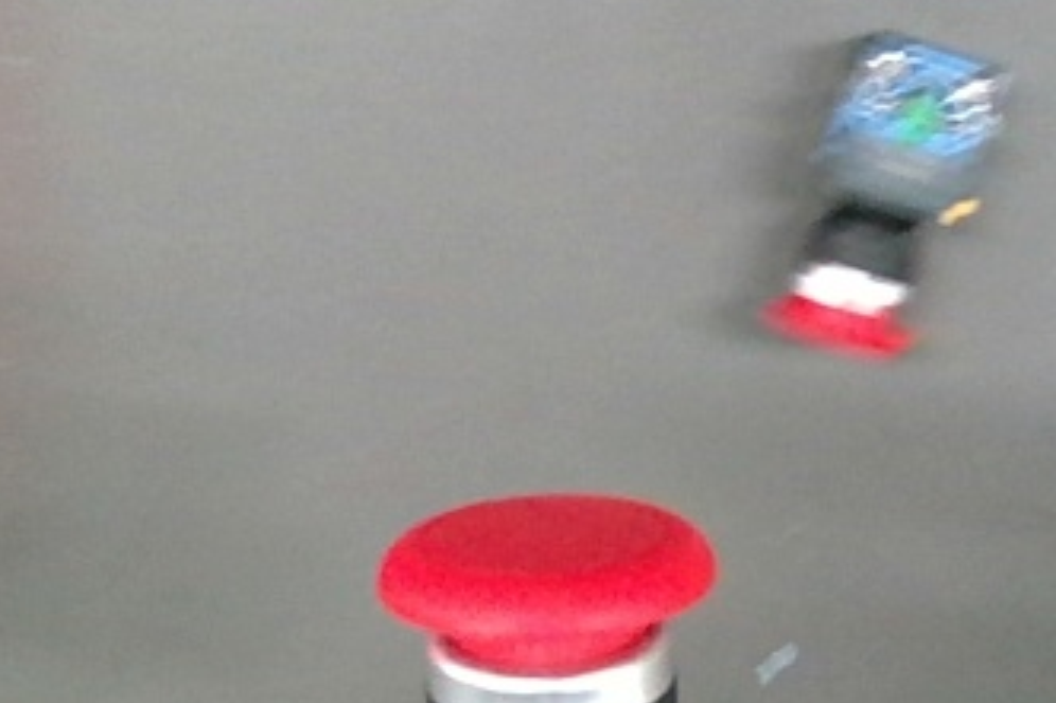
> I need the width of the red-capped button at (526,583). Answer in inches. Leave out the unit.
1.4
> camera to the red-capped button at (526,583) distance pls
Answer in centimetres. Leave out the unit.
13.3
